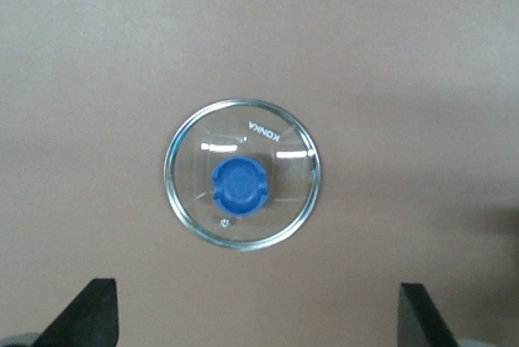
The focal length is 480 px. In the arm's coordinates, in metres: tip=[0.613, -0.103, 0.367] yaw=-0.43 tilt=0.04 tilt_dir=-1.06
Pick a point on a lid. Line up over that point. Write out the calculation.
Lid: at (242, 164)
Going straight down, the gripper lands at: (269, 149)
Offset right in the image ≈ -0.028 m
Offset up in the image ≈ -0.007 m
Image right, in the arm's axes = (cos(yaw), sin(yaw)) = (cos(-0.43), sin(-0.43)) = (0.909, -0.417)
Image up, in the arm's axes = (-sin(yaw), cos(yaw)) = (0.417, 0.909)
Move = offset right × image right + offset up × image up = -0.028 × (0.909, -0.417) + (-0.007) × (0.417, 0.909) = (-0.028, 0.005) m
New position = tip + move = (0.613, -0.103) + (-0.028, 0.005) = (0.585, -0.098) m
Length of the move = √((-0.028)² + 0.005²) = 0.028 m
Lined up to begin with (within 0.02 m)? 0.028 ≥ 0.02, so no
